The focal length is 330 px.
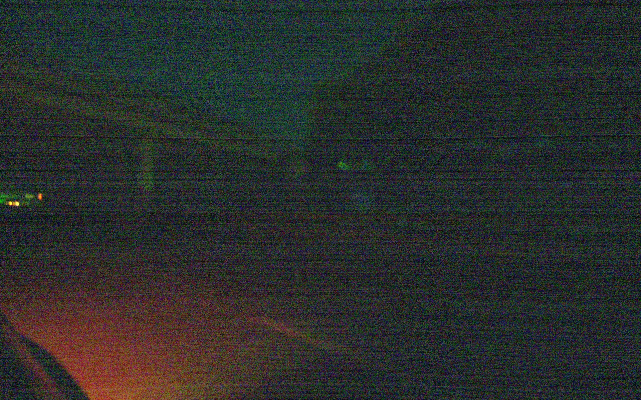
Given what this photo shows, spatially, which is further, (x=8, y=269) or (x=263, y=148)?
(x=263, y=148)

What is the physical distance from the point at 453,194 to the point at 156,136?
75.4 feet

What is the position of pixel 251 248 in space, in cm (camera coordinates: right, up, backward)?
(-210, -157, -1095)

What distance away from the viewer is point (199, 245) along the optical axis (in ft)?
38.1

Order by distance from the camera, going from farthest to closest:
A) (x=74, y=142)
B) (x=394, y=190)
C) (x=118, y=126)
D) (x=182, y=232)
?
(x=394, y=190)
(x=74, y=142)
(x=118, y=126)
(x=182, y=232)

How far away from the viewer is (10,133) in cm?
2072

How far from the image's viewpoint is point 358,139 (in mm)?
31059

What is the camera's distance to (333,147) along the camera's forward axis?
115ft

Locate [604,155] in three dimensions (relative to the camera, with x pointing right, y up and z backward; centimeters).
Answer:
(1900, 279, -2193)

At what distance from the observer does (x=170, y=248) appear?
36.0ft

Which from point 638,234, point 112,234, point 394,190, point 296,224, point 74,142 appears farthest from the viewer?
point 394,190

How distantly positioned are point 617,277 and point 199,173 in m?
42.0

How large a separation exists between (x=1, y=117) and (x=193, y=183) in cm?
4171

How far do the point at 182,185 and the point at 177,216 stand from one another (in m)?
48.7

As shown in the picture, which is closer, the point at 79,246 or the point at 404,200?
the point at 79,246

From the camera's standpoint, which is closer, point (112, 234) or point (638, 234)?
point (638, 234)

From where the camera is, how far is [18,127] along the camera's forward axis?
19628mm

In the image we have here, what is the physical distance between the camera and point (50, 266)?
26.2ft

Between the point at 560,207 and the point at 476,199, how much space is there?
5847 millimetres

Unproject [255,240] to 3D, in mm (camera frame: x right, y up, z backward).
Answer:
(-2138, -1451, -11821)

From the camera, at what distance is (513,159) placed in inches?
2017

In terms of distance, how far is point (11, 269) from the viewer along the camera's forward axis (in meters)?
7.61

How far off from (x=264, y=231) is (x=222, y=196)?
5337 cm
